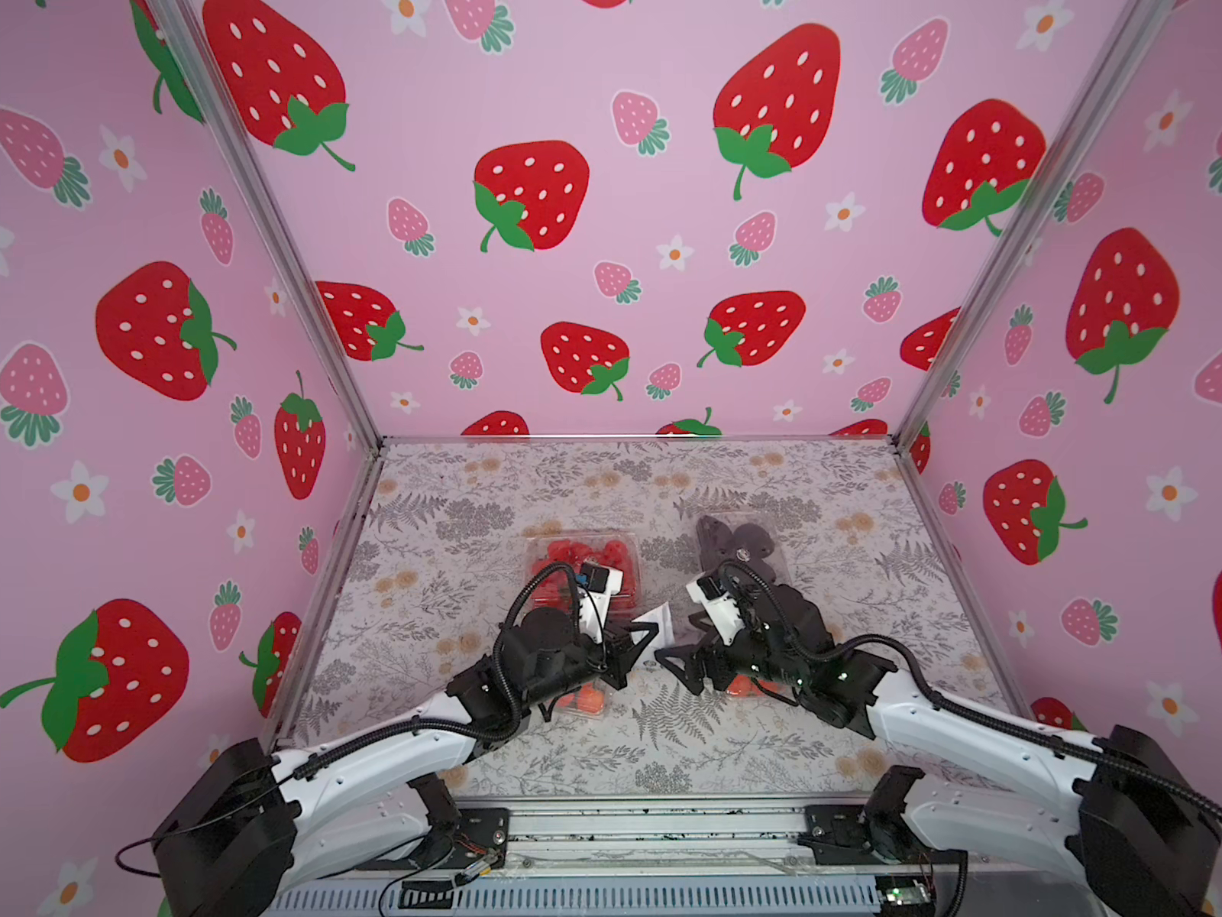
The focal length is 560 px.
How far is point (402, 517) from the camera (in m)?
1.108
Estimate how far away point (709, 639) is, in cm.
71.2
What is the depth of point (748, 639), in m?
0.705
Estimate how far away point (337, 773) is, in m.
0.468
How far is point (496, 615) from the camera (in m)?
0.976
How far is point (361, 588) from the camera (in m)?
1.007
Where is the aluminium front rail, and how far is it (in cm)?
(571, 856), 74.6 cm
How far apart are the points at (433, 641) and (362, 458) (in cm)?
52.8
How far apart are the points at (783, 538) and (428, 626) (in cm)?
67.4
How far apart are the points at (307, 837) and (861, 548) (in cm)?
96.5
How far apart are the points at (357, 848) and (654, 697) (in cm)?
46.1
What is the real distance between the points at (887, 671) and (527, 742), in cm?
52.3
